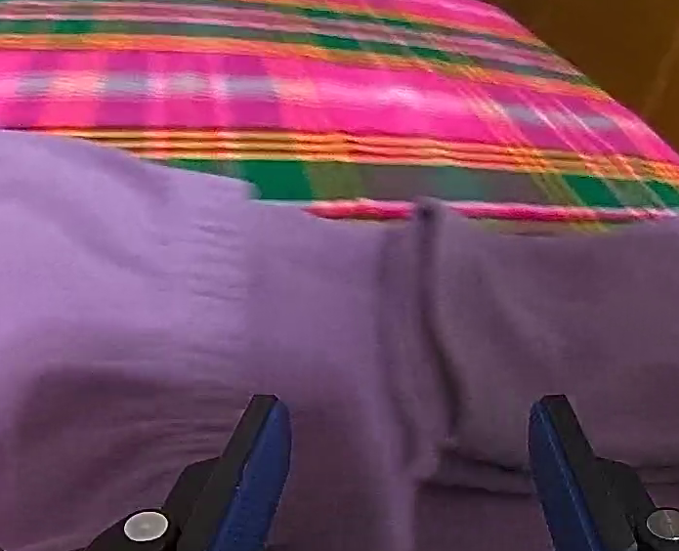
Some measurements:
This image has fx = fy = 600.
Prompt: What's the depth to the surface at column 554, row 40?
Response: It's 1.418 m away.

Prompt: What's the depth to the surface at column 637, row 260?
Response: It's 0.238 m away.

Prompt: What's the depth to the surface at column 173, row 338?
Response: It's 0.168 m away.

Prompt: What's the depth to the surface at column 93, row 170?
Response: It's 0.203 m away.

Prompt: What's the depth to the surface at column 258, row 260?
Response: It's 0.218 m away.

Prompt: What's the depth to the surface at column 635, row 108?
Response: It's 1.144 m away.

